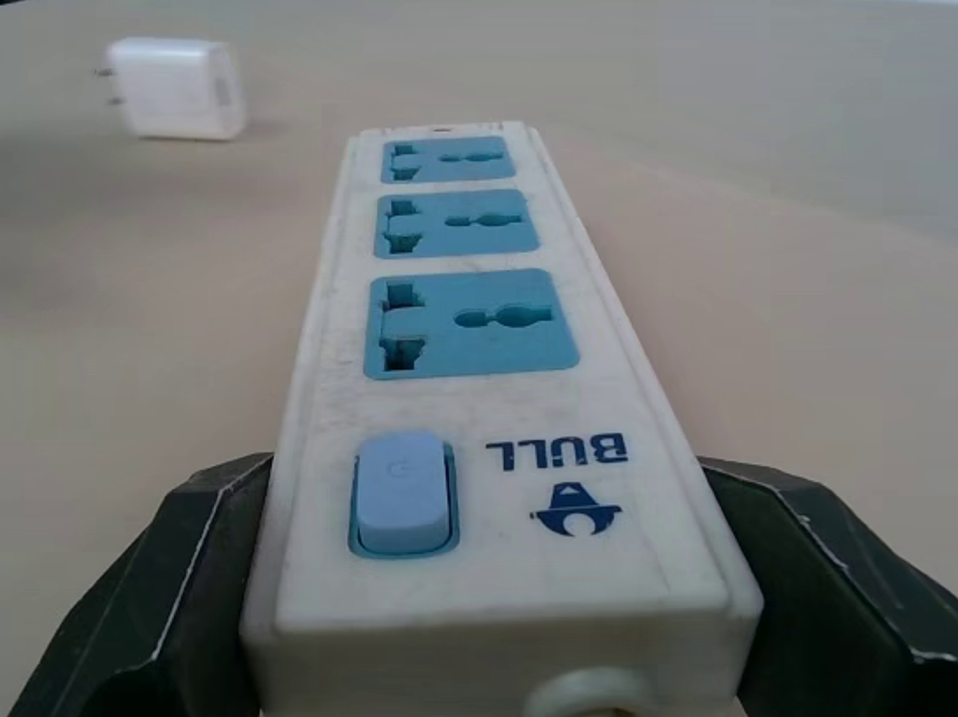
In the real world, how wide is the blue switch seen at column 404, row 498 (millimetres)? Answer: 11 millimetres or so.
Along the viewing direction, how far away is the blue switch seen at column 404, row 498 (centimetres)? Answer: Maybe 7.7 centimetres.
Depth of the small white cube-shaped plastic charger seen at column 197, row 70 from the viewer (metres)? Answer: 0.256 metres from the camera.
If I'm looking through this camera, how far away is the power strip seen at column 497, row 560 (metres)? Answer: Close to 0.074 metres.
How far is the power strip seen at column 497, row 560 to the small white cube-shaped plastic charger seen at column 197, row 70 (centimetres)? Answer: Just about 24.9 centimetres.
